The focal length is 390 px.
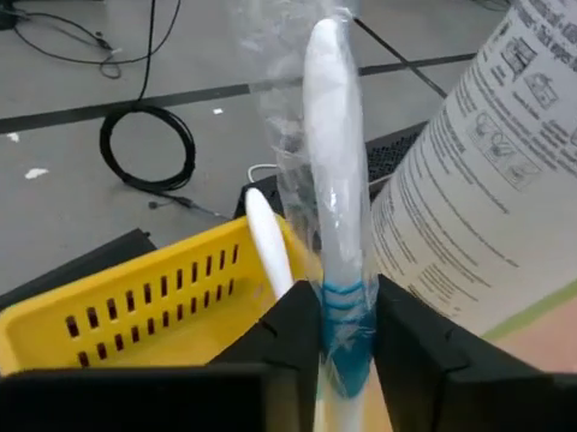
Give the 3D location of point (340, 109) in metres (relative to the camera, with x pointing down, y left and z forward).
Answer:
(-0.027, -0.013, 0.098)

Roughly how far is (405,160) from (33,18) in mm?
1980

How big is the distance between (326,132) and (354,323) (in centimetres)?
4.7

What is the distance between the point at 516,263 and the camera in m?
0.147

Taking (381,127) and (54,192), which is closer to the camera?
(54,192)

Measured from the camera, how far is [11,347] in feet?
0.402

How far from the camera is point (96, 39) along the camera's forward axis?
1.659 metres

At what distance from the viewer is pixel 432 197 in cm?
16.6

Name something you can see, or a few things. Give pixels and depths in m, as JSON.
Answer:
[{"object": "slim white-and-blue stick", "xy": [331, 180], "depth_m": 0.094}]

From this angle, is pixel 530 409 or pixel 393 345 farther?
pixel 393 345

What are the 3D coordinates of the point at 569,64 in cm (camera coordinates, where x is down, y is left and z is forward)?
(-4.8, -8.8, 11.7)

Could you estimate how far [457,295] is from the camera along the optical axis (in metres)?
0.170

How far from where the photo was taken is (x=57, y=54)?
1533 millimetres

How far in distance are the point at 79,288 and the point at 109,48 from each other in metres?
1.792

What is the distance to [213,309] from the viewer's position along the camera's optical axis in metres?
0.196

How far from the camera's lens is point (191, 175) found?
1303mm

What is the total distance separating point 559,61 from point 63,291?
178 mm
